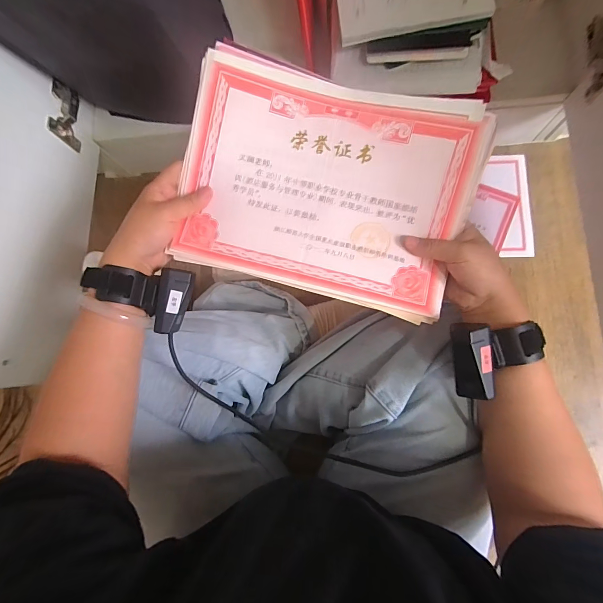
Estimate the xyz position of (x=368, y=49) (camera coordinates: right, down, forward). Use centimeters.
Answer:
(9.1, -34.2, 45.5)

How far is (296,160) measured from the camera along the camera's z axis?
1.167 ft

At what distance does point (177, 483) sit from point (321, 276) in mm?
296

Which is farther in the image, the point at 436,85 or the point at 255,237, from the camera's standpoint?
the point at 436,85

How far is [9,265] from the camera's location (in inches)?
16.66

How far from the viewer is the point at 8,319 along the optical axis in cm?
42.6

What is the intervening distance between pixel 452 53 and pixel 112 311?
535 mm

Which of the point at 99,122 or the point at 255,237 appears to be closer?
the point at 255,237

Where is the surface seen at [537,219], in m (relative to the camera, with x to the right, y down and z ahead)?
(0.420, -0.147, 0.597)

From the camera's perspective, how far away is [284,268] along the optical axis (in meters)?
0.345

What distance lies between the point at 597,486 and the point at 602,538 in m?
0.053

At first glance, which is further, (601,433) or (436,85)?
(601,433)

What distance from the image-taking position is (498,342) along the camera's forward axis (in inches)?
12.35

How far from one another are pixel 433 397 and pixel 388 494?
124mm

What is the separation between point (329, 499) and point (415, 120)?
36.4 centimetres

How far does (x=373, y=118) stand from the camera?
347mm

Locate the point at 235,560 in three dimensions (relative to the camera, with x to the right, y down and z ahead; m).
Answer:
(-0.044, 0.173, 0.224)

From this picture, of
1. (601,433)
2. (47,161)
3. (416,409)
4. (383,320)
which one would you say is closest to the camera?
(416,409)

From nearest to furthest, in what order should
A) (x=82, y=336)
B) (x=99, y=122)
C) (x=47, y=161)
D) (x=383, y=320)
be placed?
(x=82, y=336) → (x=383, y=320) → (x=47, y=161) → (x=99, y=122)

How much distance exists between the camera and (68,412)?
0.297 metres

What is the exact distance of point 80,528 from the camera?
21.7cm

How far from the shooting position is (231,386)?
0.445 meters

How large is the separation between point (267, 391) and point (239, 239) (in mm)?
228
